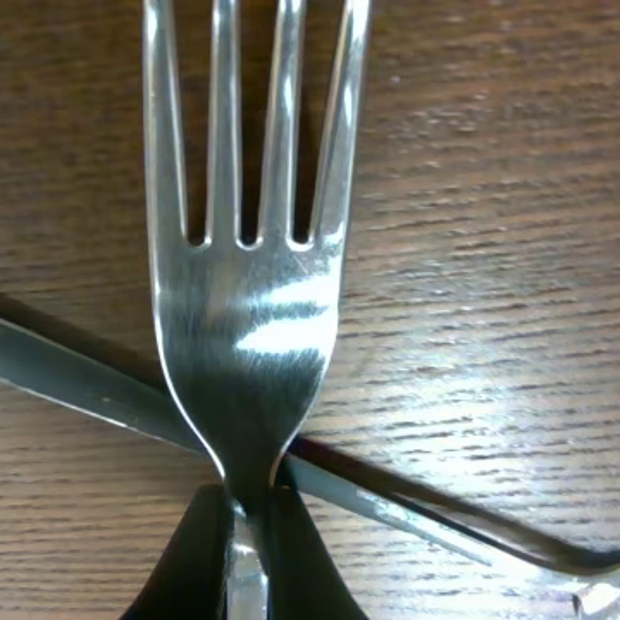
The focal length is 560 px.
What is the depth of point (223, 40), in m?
0.07
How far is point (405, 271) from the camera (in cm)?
8.0
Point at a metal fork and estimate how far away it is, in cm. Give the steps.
Pixel: (245, 291)
Opposite edges: (154, 308), (336, 308)
Span in the image = 336 - 154 = 182 px
True span: about 2.6 cm
Depth = focal length * true span / span in the image = 560 * 2.6 / 182 = 8.0 cm
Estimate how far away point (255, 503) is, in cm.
9.0
